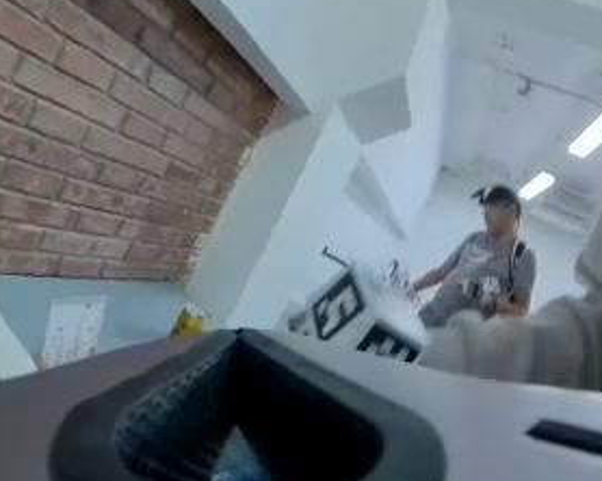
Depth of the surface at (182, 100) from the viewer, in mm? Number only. 675
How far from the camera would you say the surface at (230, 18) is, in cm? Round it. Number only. 53
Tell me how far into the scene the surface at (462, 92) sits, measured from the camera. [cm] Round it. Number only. 325
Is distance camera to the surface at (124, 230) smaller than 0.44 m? no
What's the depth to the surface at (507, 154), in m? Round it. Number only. 4.29
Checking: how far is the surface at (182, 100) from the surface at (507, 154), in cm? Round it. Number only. 490
